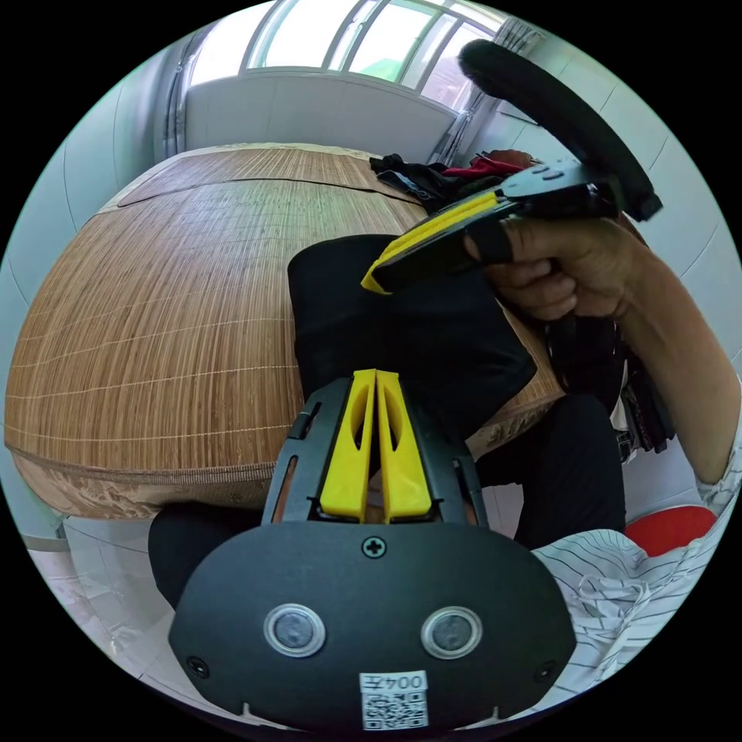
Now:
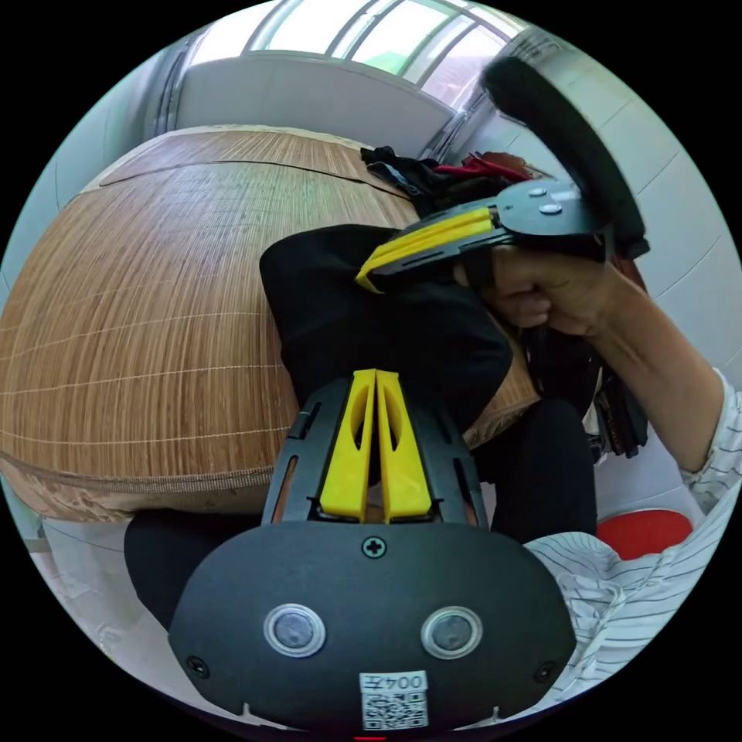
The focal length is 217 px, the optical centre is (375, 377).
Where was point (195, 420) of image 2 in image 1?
[225, 417]
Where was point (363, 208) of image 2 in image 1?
[377, 216]
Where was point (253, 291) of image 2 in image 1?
[277, 298]
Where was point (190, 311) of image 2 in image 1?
[219, 319]
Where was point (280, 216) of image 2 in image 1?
[298, 229]
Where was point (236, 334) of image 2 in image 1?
[262, 338]
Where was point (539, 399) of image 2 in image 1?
[564, 394]
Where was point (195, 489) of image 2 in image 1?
[223, 480]
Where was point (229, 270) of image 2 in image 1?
[253, 280]
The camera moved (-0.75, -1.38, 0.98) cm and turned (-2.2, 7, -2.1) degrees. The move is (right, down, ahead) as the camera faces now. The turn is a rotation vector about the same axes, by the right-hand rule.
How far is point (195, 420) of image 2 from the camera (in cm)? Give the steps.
Same point in image 1: (225, 417)
Lens distortion: too large to triangulate
Estimated depth ≈ 16.7 cm
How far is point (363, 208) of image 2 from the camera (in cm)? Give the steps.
Same point in image 1: (377, 216)
Lens distortion: too large to triangulate
Estimated depth ≈ 47.4 cm
